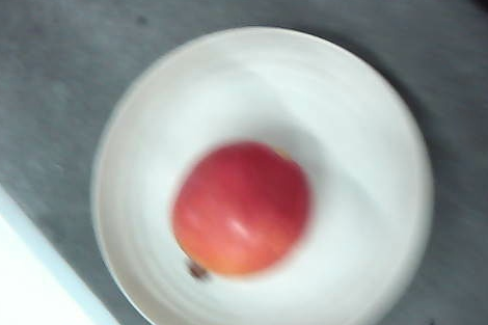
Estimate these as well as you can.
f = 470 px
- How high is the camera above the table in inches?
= 11.7
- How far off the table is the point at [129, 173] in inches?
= 0.6
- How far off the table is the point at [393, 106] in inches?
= 0.8
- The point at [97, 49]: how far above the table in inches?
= 0.0
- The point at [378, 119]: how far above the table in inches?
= 0.6
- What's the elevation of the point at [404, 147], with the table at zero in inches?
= 0.7
